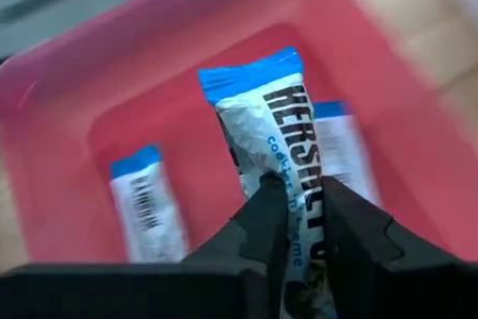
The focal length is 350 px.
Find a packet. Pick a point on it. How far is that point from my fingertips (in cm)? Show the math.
Where the fingertips would meet: pixel (301, 191), depth ≈ 11.0 cm
Packet: pixel (152, 227), depth ≈ 18.9 cm
Forward = object depth - fingertip depth = 18.9 - 11.0 = 7.9 cm
Right of the fingertips ≈ -7.5 cm
Down from the fingertips ≈ 3.4 cm
Straight-line distance = √(forward² + right² + down²) = √(7.9² + (-7.5)² + 3.4²) = 11.4 cm
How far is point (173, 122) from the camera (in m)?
0.228
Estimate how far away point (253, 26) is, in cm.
24.4
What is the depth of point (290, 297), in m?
0.088
